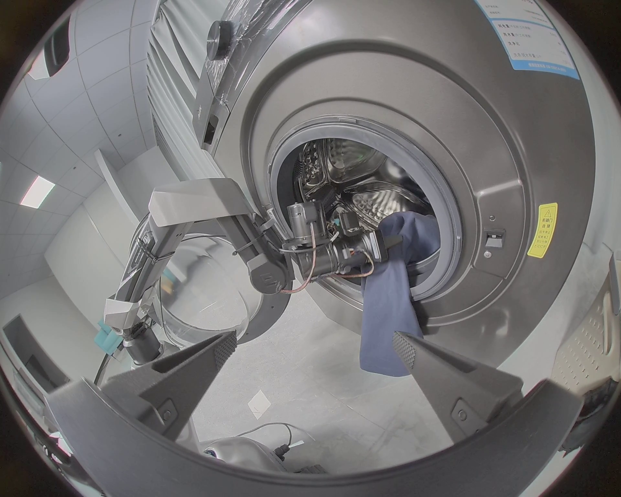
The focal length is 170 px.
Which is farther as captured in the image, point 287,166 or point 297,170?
point 297,170

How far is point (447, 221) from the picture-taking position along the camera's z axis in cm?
13.4

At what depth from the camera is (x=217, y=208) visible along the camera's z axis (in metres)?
0.212

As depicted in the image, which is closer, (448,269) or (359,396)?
(448,269)

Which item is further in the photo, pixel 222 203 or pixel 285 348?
pixel 285 348

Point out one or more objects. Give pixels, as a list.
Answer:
- hanging garment (388, 305)

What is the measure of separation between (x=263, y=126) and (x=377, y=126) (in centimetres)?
16.8

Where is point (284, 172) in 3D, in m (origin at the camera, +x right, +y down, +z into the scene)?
(-0.044, -0.128, 0.274)

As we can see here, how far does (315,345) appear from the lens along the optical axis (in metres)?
0.623

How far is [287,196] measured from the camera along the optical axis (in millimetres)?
335

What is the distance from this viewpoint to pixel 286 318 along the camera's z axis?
32.36 inches

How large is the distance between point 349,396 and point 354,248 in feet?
1.607

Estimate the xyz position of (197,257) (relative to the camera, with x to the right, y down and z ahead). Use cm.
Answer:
(-26.8, 2.3, 35.3)

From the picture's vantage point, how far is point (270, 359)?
2.165 ft

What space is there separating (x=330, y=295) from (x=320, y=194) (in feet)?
1.053

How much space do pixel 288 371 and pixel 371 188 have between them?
2.433 feet

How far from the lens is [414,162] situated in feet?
0.401

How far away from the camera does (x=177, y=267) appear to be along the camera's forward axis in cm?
34.4
